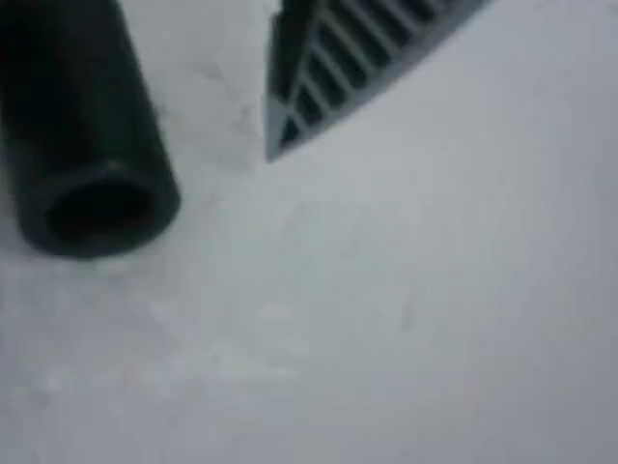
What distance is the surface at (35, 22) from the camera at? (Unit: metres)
0.097 m.
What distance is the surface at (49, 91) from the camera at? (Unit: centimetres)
9.6 cm.
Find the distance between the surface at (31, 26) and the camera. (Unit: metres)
0.097 m.
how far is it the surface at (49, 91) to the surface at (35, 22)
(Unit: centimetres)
1.6 cm.
